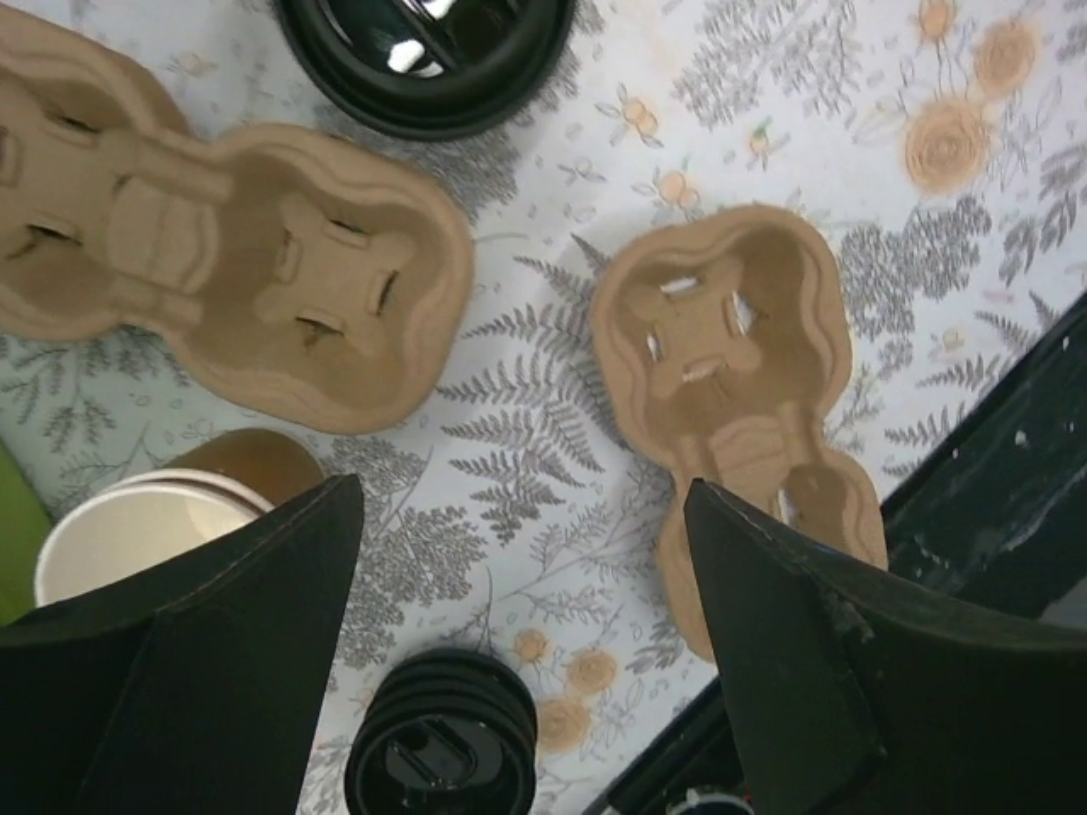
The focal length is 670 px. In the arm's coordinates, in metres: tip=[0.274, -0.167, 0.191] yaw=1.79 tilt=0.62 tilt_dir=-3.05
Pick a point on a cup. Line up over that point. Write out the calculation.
Cup: pixel (160, 513)
Where the gripper would land: (496, 357)
Offset right in the image ≈ -0.115 m
Offset up in the image ≈ -0.032 m
Image right, in the arm's axes = (cos(yaw), sin(yaw)) = (cos(1.79), sin(1.79)) = (-0.217, 0.976)
Image up, in the arm's axes = (-sin(yaw), cos(yaw)) = (-0.976, -0.217)
Move = offset right × image right + offset up × image up = -0.115 × (-0.217, 0.976) + (-0.032) × (-0.976, -0.217) = (0.056, -0.105) m
Goal = tip + move = (0.274, -0.167) + (0.056, -0.105) = (0.330, -0.272) m
Length of the move = √(0.056² + (-0.105)²) = 0.119 m
Lined up before the move (within 0.02 m)? 0.119 ≥ 0.02, so no
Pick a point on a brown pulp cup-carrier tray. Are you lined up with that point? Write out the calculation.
Brown pulp cup-carrier tray: pixel (299, 264)
Where the gripper would land: (496, 357)
Offset right in the image ≈ -0.082 m
Offset up in the image ≈ 0.045 m
Image right, in the arm's axes = (cos(yaw), sin(yaw)) = (cos(1.79), sin(1.79)) = (-0.217, 0.976)
Image up, in the arm's axes = (-sin(yaw), cos(yaw)) = (-0.976, -0.217)
Move = offset right × image right + offset up × image up = -0.082 × (-0.217, 0.976) + 0.045 × (-0.976, -0.217) = (-0.026, -0.090) m
Goal = tip + move = (0.274, -0.167) + (-0.026, -0.090) = (0.248, -0.257) m
Length of the move = √((-0.026)² + (-0.090)²) = 0.094 m
Lined up (within 0.02 m)? 0.094 ≥ 0.02, so no
